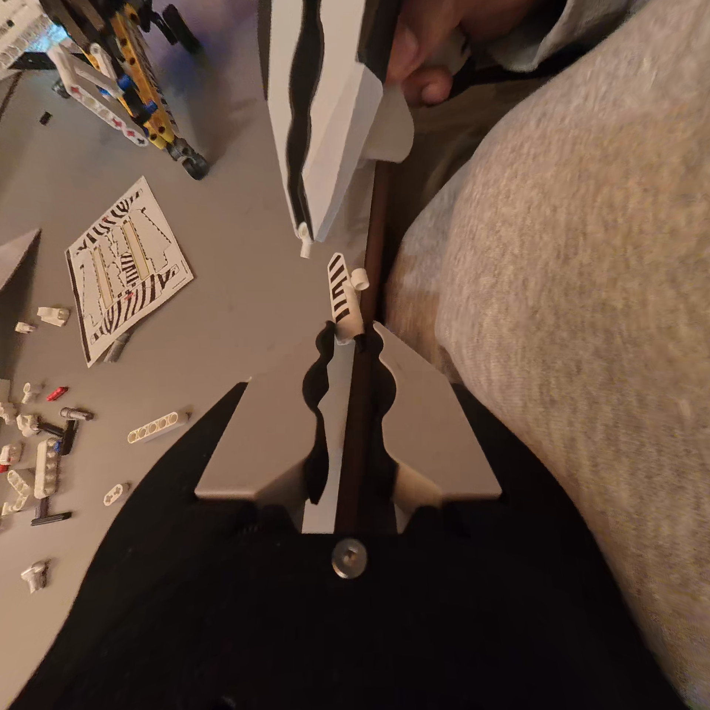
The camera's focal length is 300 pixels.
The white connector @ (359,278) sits 5.8 inches from the camera.
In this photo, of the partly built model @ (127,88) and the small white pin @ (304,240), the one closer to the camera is the small white pin.
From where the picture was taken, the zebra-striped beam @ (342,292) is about 5.9 inches away.
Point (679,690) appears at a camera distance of 2.1 inches.
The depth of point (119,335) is 8.4 inches.
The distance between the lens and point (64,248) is 11.0 inches.
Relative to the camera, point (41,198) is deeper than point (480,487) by 10.1 inches.
